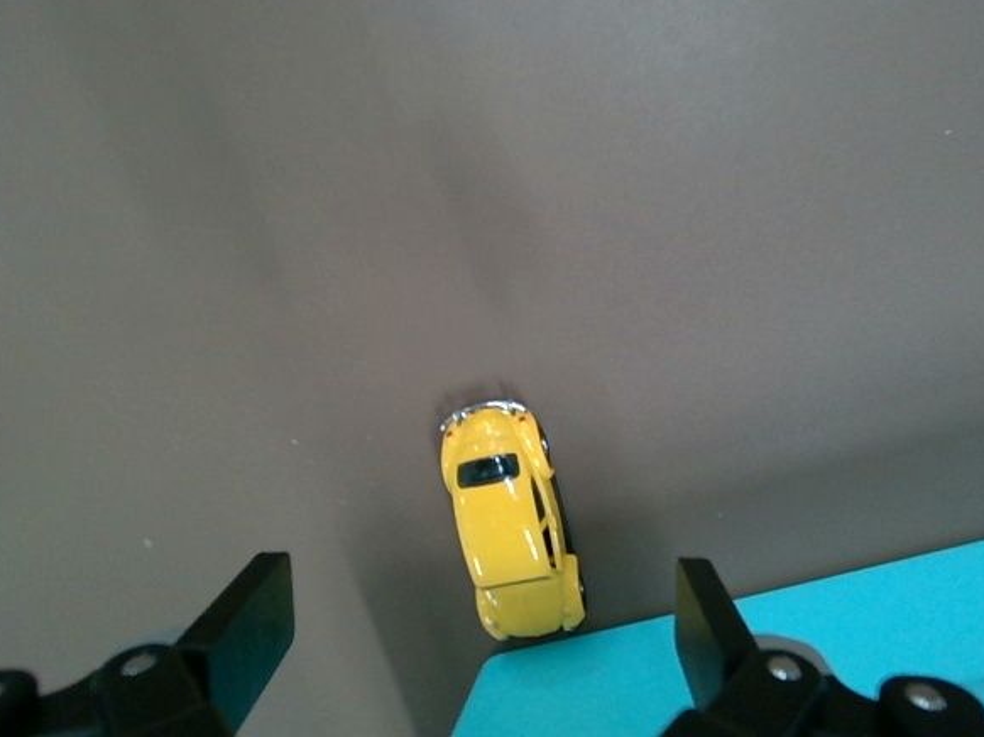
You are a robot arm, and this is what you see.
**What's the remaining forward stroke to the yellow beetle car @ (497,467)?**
10.2 centimeters

